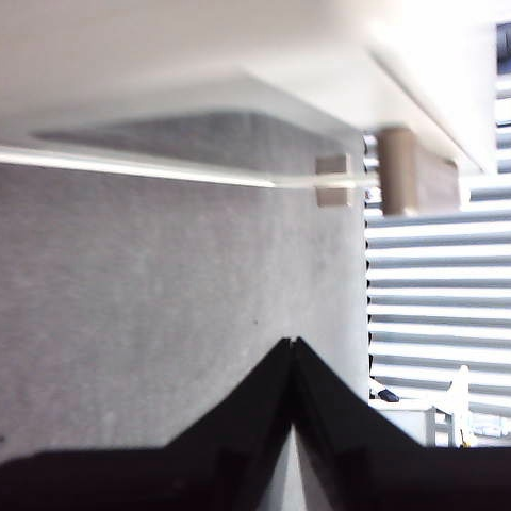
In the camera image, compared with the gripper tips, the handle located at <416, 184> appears higher.
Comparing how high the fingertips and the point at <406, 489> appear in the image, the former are higher.
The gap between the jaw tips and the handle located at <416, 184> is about 75 mm.
